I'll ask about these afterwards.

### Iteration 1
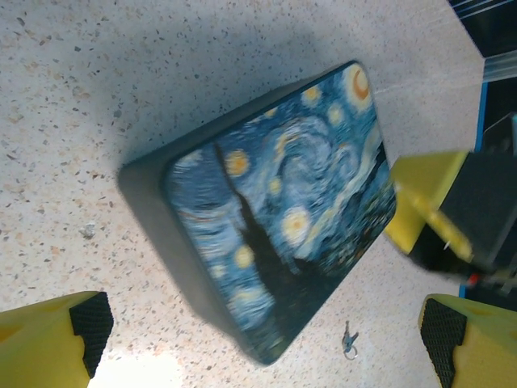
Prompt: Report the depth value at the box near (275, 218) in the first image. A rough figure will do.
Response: I'd say 0.17 m.


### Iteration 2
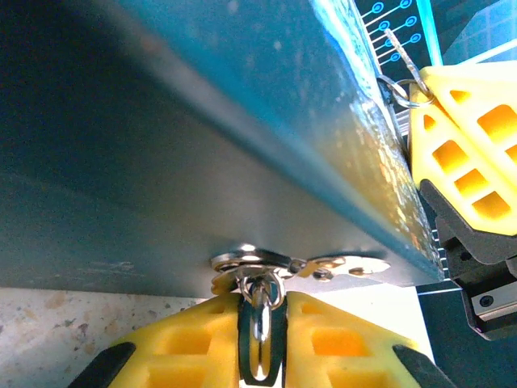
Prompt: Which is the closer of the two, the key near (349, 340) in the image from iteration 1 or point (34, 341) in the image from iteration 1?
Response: Point (34, 341) in the image from iteration 1.

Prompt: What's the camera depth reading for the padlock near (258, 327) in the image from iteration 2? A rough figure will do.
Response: Looks like 0.07 m.

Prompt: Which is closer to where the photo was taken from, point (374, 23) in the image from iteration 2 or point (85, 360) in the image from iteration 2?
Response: Point (85, 360) in the image from iteration 2 is closer to the camera.

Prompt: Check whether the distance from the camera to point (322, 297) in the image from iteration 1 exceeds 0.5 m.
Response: No

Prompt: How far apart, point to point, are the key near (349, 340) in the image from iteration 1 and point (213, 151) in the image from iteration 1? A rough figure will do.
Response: roughly 0.31 m

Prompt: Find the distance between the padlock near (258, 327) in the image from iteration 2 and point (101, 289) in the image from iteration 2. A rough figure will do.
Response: Estimated: 0.04 m.

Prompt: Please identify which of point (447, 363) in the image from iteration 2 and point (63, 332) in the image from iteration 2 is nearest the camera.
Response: Point (63, 332) in the image from iteration 2 is closer.

